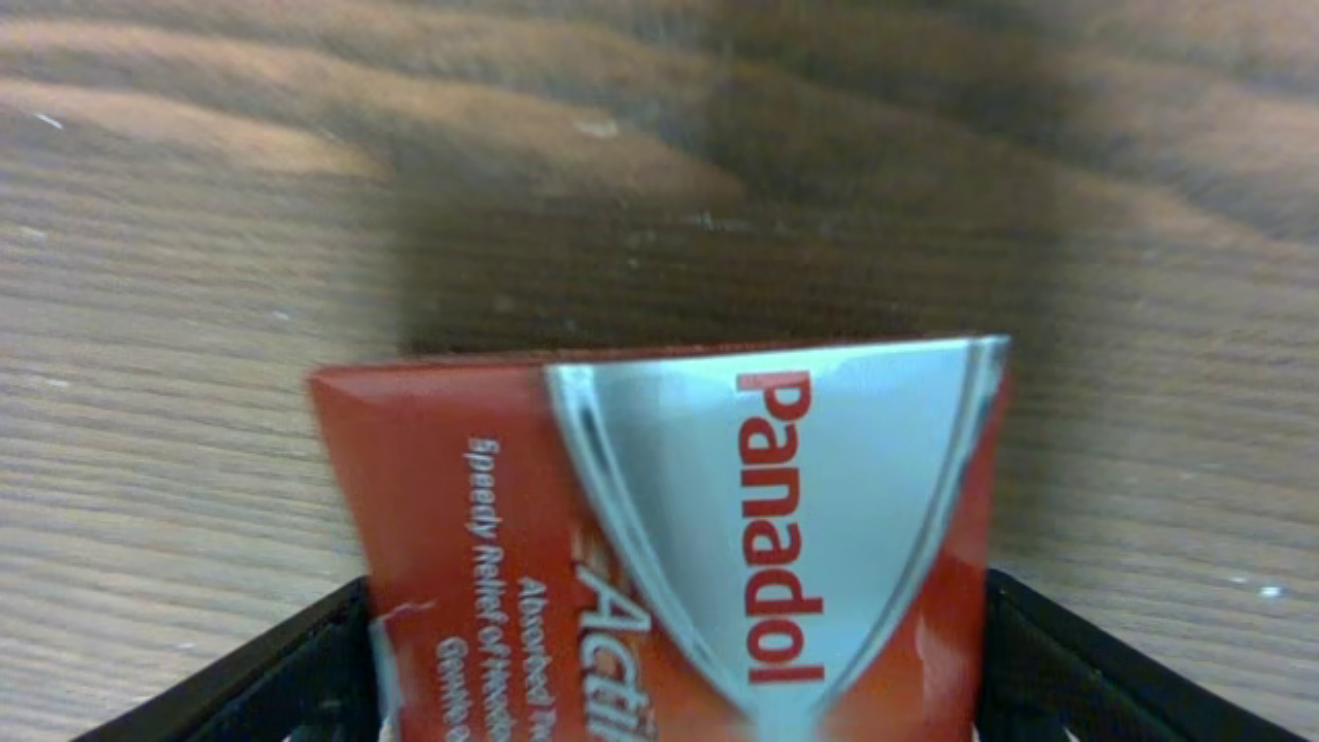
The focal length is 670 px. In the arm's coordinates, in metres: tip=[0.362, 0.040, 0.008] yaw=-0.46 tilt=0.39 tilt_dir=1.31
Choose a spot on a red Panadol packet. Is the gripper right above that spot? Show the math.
Red Panadol packet: pixel (674, 526)
Going straight down, the gripper lands at: (658, 608)
Offset right in the picture: about 0.004 m
Offset up in the picture: about 0.017 m
Picture right, in the arm's axes = (cos(yaw), sin(yaw)) = (cos(-0.46), sin(-0.46)) = (0.896, -0.444)
Picture up, in the arm's axes = (-sin(yaw), cos(yaw)) = (0.444, 0.896)
Move = offset right * picture right + offset up * picture up = 0.004 * (0.896, -0.444) + 0.017 * (0.444, 0.896) = (0.011, 0.013) m
New position = tip + move = (0.362, 0.040) + (0.011, 0.013) = (0.373, 0.053) m
Distance to move = sqrt(0.011^2 + 0.013^2) = 0.017 m
Lined up (within 0.02 m)? 0.017 < 0.02, so yes
